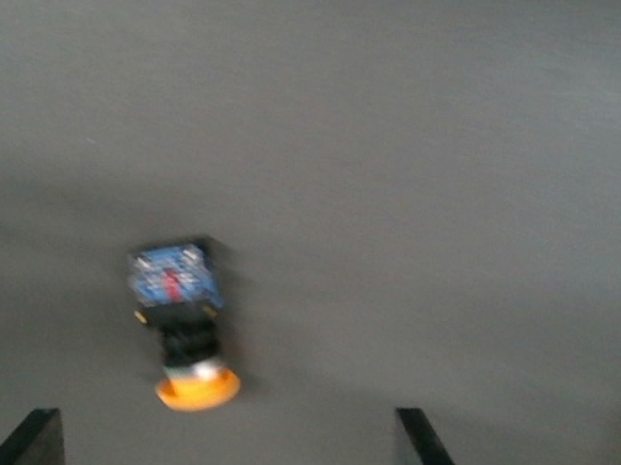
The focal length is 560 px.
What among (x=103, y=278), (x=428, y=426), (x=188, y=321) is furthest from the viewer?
(x=103, y=278)

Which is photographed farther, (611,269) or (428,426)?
(611,269)

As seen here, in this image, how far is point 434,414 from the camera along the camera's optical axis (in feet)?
0.981

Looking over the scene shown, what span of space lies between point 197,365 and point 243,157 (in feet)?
0.339

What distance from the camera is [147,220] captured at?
28.0cm

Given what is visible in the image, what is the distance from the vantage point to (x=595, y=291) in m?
0.286

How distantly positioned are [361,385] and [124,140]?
0.174 m

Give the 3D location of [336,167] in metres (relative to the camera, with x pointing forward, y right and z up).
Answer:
(0.274, 0.012, 0.031)

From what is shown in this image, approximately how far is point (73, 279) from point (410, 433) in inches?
8.38

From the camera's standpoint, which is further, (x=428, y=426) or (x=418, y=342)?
(x=418, y=342)

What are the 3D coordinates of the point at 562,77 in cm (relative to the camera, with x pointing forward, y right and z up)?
(26.6, 11.3, 7.0)

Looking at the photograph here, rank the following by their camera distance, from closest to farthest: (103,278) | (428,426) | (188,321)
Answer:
1. (428,426)
2. (188,321)
3. (103,278)

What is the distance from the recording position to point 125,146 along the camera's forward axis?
0.894ft

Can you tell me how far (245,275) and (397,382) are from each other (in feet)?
0.316

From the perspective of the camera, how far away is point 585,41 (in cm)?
26.3

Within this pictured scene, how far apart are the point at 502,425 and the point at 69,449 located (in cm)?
23.5

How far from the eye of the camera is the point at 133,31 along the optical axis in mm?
262

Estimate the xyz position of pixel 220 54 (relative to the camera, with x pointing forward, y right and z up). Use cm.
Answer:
(26.4, -4.3, 8.5)

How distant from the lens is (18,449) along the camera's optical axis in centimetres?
12.2

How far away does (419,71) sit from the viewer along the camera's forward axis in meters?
0.266

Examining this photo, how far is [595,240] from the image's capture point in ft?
0.921

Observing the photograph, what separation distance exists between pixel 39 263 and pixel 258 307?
118mm
